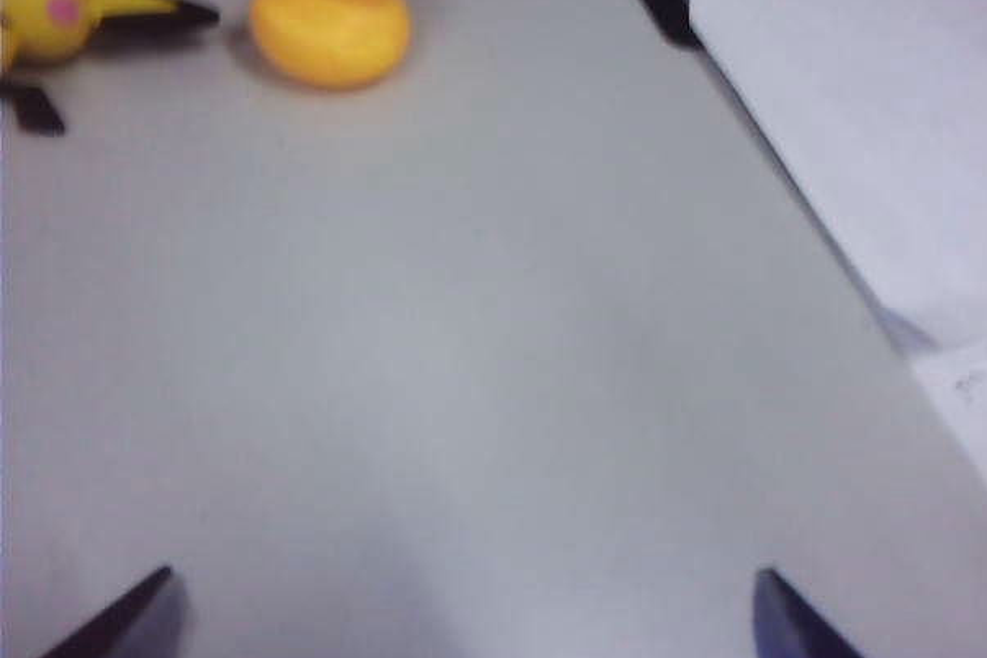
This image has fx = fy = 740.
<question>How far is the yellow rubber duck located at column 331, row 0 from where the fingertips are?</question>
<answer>The yellow rubber duck located at column 331, row 0 sits 17.1 cm from the gripper's fingertips.</answer>
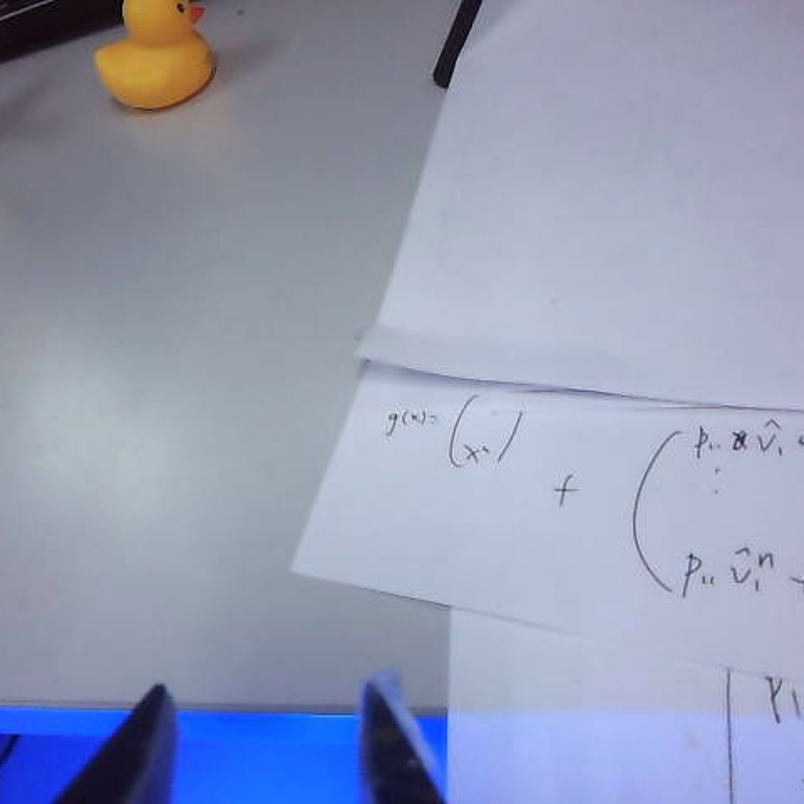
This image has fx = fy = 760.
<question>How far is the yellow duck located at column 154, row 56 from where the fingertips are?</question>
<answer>The yellow duck located at column 154, row 56 sits 29.6 cm from the gripper's fingertips.</answer>
